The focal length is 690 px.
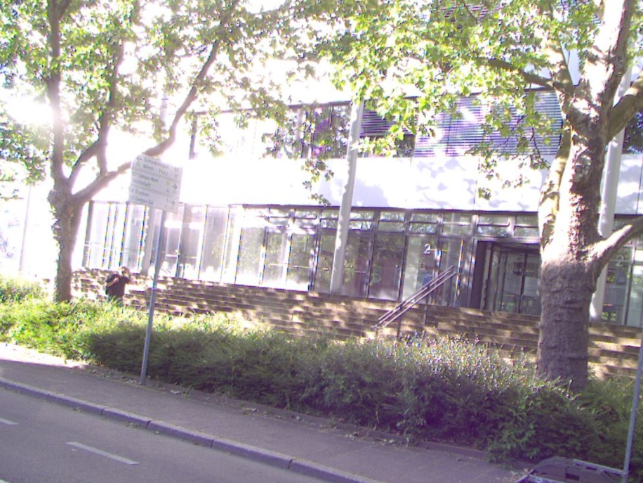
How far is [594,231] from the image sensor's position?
338 inches

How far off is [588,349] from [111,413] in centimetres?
620

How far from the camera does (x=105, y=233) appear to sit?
108 feet

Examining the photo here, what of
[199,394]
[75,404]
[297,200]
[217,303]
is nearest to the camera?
[75,404]

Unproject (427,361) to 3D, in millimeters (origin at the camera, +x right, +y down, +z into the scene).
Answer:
(1382, 1496, 8904)

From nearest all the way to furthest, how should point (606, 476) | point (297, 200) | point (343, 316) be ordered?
point (606, 476), point (343, 316), point (297, 200)

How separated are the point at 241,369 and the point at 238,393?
14.2 inches

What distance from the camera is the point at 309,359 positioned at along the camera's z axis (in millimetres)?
9981

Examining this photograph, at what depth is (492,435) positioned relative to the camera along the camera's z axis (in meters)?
8.28

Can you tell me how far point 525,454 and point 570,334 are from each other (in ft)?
5.18

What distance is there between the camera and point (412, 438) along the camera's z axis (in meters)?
8.55

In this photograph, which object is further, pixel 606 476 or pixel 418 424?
pixel 418 424

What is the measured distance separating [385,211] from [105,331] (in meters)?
13.7

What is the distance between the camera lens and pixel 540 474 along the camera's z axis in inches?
291

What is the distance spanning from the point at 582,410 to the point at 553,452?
58 cm

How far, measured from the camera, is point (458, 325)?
17183 millimetres

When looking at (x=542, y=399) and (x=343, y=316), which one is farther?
(x=343, y=316)

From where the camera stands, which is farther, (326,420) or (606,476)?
(326,420)

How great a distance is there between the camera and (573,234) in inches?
338

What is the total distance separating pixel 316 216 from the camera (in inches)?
1034

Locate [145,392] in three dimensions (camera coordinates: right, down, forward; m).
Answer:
(-2.72, 2.26, 10.68)

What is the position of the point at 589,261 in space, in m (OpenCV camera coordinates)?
(3.32, 0.24, 8.48)

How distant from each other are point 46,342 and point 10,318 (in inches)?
57.0
